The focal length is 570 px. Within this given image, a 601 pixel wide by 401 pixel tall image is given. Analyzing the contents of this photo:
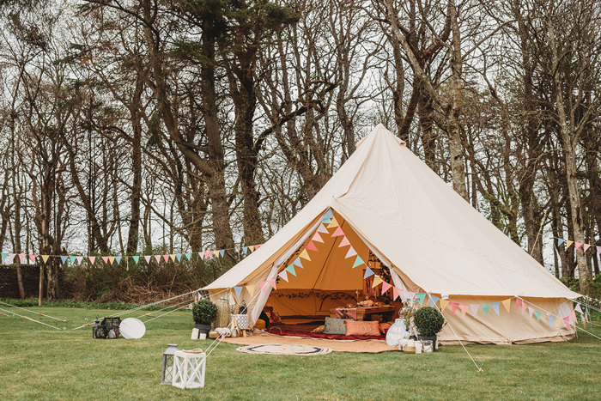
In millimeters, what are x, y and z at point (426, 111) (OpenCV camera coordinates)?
(3448, -2448, 15531)

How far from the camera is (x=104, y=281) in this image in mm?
16109

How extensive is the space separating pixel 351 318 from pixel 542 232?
12.6 meters

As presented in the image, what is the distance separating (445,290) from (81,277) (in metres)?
12.4

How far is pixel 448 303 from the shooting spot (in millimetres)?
7168

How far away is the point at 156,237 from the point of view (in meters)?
22.3

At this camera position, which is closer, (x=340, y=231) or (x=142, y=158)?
(x=340, y=231)

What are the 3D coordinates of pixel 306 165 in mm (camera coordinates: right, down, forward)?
(147, -930, 14969)

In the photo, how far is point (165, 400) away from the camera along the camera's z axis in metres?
4.11

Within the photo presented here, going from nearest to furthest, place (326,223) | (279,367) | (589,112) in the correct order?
(279,367)
(326,223)
(589,112)

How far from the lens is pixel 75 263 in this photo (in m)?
16.6

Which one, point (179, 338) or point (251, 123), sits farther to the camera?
point (251, 123)

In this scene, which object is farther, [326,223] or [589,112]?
[589,112]

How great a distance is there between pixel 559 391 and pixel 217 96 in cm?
1285

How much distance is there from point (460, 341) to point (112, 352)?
4.07 meters

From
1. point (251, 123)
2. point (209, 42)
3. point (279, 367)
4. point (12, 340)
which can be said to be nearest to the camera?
point (279, 367)

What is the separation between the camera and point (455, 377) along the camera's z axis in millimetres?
5098

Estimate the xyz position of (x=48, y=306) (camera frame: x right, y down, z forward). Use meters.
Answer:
(-6.88, 2.88, 15.46)

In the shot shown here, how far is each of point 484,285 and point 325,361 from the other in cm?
265

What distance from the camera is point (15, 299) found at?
60.0 ft

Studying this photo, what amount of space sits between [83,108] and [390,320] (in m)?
12.3

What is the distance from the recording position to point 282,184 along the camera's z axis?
1652 centimetres

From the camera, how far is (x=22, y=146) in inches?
792
